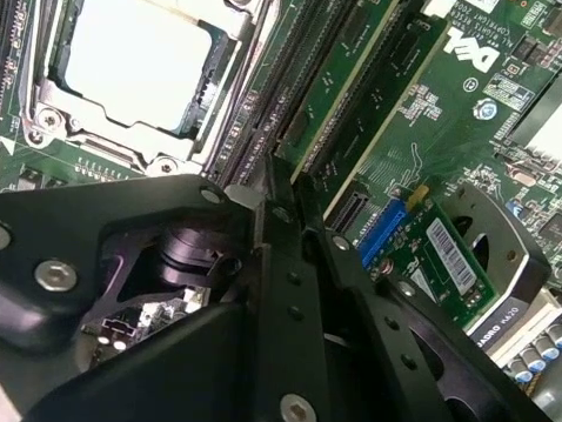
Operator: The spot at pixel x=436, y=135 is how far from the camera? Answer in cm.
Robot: about 18.1 cm
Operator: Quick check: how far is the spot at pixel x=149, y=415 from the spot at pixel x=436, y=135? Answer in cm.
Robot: about 15.3 cm
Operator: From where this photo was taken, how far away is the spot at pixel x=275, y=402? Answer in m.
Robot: about 0.064 m
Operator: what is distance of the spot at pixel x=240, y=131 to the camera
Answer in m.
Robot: about 0.175 m
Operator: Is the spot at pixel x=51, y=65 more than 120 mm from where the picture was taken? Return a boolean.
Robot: true
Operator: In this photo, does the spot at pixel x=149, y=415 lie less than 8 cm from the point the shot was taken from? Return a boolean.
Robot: true
